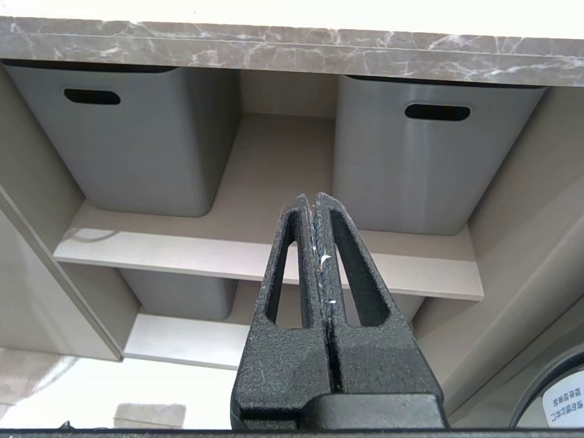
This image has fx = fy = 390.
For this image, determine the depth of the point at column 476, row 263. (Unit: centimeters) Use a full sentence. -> In this image, the depth of the point at column 476, row 263 is roughly 65.4 cm.
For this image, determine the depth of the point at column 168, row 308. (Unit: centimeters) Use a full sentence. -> In this image, the depth of the point at column 168, row 308 is roughly 97.5 cm.
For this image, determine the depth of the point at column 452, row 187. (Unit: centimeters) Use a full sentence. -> In this image, the depth of the point at column 452, row 187 is roughly 58.8 cm.
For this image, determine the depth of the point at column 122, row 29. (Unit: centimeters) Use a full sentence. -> In this image, the depth of the point at column 122, row 29 is roughly 29.9 cm.
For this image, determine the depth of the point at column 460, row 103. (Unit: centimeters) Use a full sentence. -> In this image, the depth of the point at column 460, row 103 is roughly 47.5 cm.
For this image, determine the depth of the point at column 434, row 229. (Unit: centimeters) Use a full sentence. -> In this image, the depth of the point at column 434, row 229 is roughly 67.3 cm.
